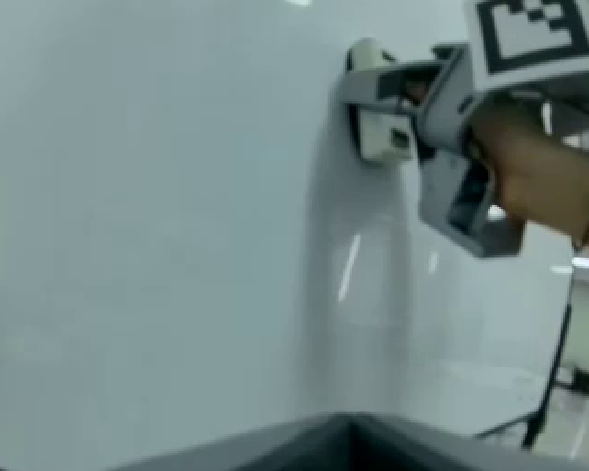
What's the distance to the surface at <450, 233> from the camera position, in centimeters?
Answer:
15.5 cm
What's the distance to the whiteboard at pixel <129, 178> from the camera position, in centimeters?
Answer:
19.0 cm
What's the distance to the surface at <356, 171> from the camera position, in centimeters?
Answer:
25.8 cm
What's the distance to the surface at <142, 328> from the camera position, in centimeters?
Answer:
18.7 cm
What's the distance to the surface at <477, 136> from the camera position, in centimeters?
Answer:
13.4 cm
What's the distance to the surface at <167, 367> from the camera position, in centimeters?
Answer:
19.1 cm
